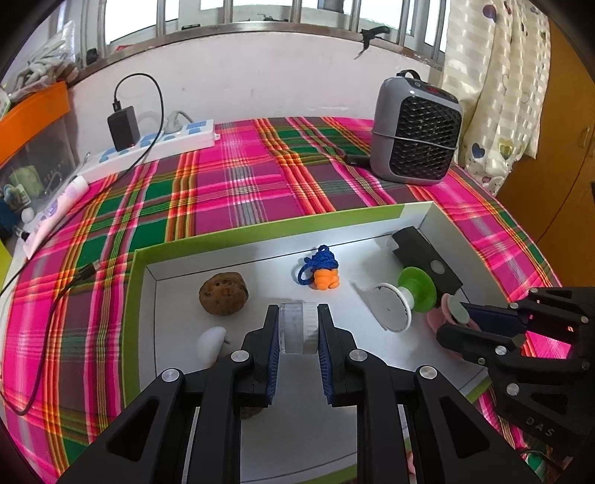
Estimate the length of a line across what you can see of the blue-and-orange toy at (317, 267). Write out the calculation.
True size: about 2.4 cm
Edge pixels: (316, 252), (319, 289)
Apparent size = sqrt((319 - 316)^2 + (289 - 252)^2) = 37 px
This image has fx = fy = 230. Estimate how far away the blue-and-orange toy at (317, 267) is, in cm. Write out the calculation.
Depth = focal length * true size / apparent size = 230 * 2.4 / 37 = 14.9 cm
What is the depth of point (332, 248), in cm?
17.5
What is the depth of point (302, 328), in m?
0.103
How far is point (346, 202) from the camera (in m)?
0.222
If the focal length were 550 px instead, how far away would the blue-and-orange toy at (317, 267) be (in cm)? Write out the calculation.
Depth = focal length * true size / apparent size = 550 * 2.4 / 37 = 35.7 cm
